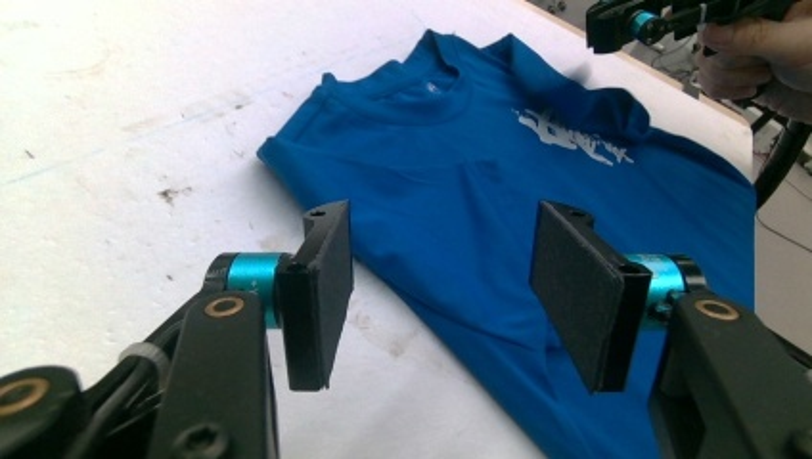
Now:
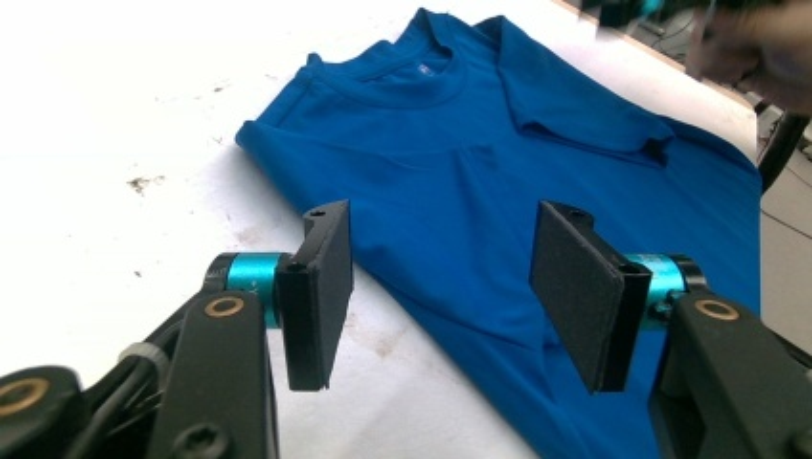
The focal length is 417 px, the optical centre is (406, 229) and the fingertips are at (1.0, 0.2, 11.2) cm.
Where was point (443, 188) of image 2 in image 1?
[450, 200]
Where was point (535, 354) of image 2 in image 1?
[537, 355]
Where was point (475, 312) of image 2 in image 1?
[481, 315]
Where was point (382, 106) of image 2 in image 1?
[392, 122]
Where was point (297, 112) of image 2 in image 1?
[313, 128]
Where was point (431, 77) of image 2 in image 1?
[438, 95]
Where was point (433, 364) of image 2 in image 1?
[443, 364]
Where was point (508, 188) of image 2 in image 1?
[512, 200]
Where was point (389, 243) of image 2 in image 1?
[400, 251]
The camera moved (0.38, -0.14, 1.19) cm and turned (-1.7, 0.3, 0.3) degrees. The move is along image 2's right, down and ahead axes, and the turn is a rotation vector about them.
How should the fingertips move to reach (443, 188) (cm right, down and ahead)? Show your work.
Same point in image 1: (450, 200)
Lens distortion: small
With the camera's turn undone = (450, 200) rotated by (1.7, -0.3, -0.3) degrees = (448, 187)
Disparity in x = 448 − 443 = 5 px, too small to triangulate
Estimated depth ≈ 21.5 cm
Right of the camera = (x − centre x) × depth / focal length = (443 − 406) × 21.5 / 417 = 1.9 cm
Down from the camera = (y − centre y) × depth / focal length = (188 − 229) × 21.5 / 417 = -2.1 cm
Offset = (right, down, depth) − fingertips = (1.9, -2.1, 21.5) − (1.0, 0.2, 11.2) = (0.9, -2.3, 10.3) cm
Is that point where the fingertips would close? no
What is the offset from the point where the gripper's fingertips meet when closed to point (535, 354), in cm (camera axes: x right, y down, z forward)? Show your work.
Same point in image 1: (537, 355)
Lens distortion: small
With the camera's turn undone = (537, 355) rotated by (1.7, -0.3, -0.3) degrees = (534, 341)
Disparity in y = 341 − 354 = -13 px
Pixels from centre = 341 − 229 = 112 px
Depth = (focal length × move down − pixels from centre × move ahead) / disparity = (417 × (-0.14) − 112 × 1.19) / (-13) = (-58.38 − 133.28) / (-13) = -191.66 / (-13) = 14.7 cm
Right of the camera = (x − centre x) × depth / focal length = (535 − 406) × 14.7 / 417 = 4.5 cm
Down from the camera = (y − centre y) × depth / focal length = (354 − 229) × 14.7 / 417 = 4.4 cm
Offset = (right, down, depth) − fingertips = (4.5, 4.4, 14.7) − (1.0, 0.2, 11.2) = (3.5, 4.2, 3.5) cm
Is that point where the fingertips would close? no
